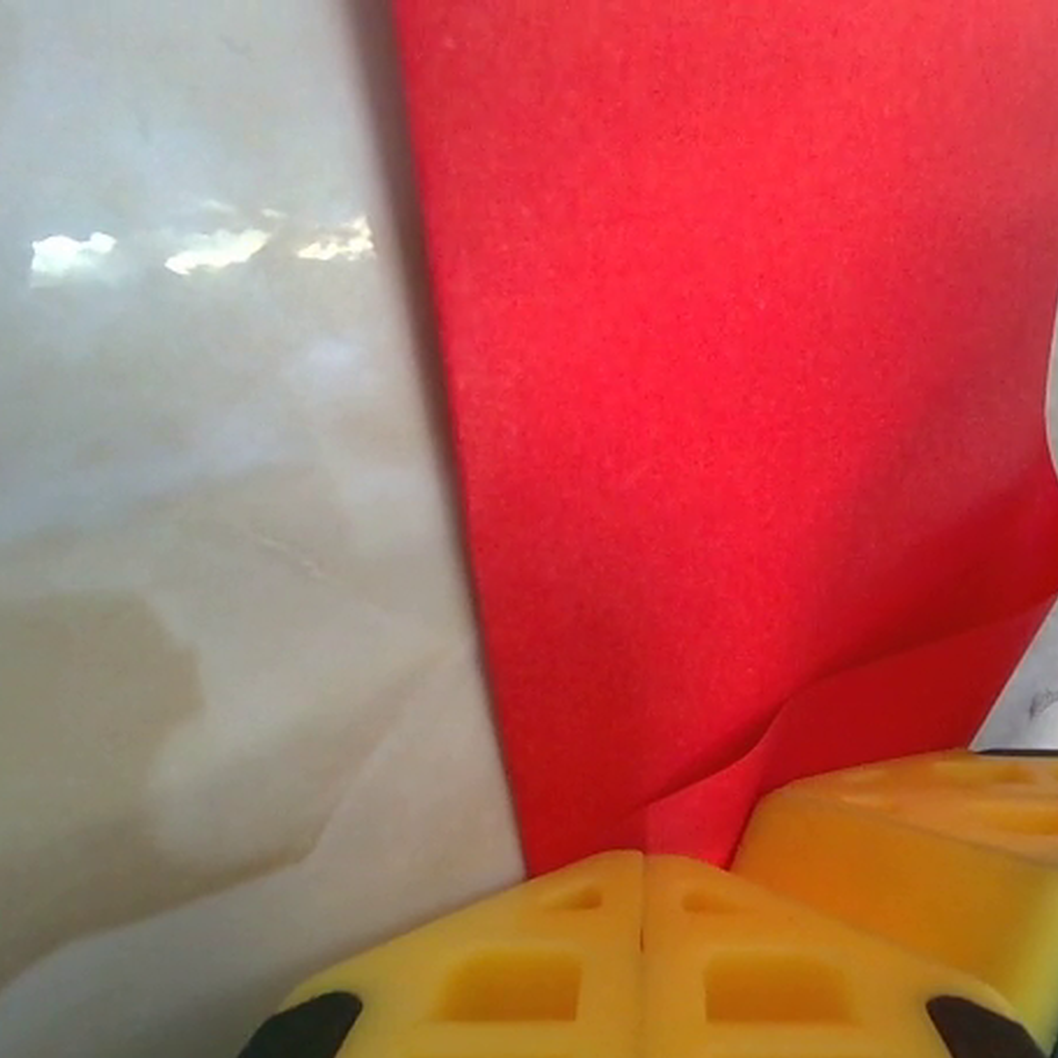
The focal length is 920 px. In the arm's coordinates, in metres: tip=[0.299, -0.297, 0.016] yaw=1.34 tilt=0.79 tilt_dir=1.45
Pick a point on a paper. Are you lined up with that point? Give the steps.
Paper: at (745, 418)
Going straight down, the gripper lands at: (628, 886)
Offset right in the picture ≈ 0.014 m
Offset up in the picture ≈ 0.047 m
Picture right, in the arm's axes = (cos(yaw), sin(yaw)) = (cos(1.34), sin(1.34)) = (0.229, 0.973)
Picture up, in the arm's axes = (-sin(yaw), cos(yaw)) = (-0.973, 0.229)
Move = offset right · picture right + offset up · picture up = 0.014 · (0.229, 0.973) + 0.047 · (-0.973, 0.229) = (-0.043, 0.024) m
Target = tip + move = (0.299, -0.297) + (-0.043, 0.024) = (0.256, -0.273) m
Distance to move = √((-0.043)² + 0.024²) = 0.049 m
Lined up (within 0.02 m)? 0.049 ≥ 0.02, so no
